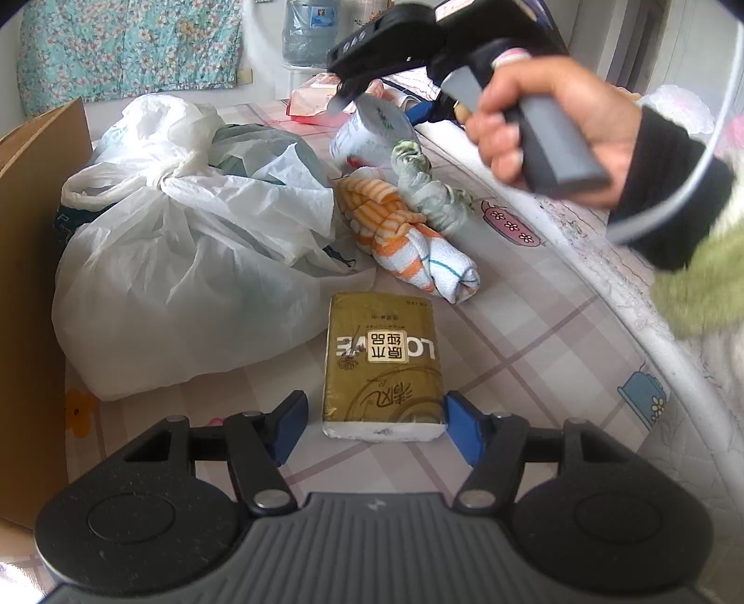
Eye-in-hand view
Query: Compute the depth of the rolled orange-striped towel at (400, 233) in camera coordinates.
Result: ~208 millimetres
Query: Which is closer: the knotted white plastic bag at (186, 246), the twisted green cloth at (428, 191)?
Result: the knotted white plastic bag
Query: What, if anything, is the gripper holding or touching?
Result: The gripper's jaws are positioned on either side of a gold package and appear to be touching its lower end.
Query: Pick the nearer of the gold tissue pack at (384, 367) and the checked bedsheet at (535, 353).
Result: the gold tissue pack
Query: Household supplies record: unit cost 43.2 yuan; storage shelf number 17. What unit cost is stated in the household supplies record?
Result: 43.2 yuan
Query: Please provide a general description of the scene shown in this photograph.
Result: The photograph shows a cluttered surface with a checked covering, on which various household items are arranged, including a tied plastic bag, rolled cloths and a small package. A cardboard box stands at the left, and a person's hand holds a dark device at the upper right. A floral fabric and a large water bottle are visible in the background.
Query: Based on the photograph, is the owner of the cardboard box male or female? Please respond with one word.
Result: Unknown
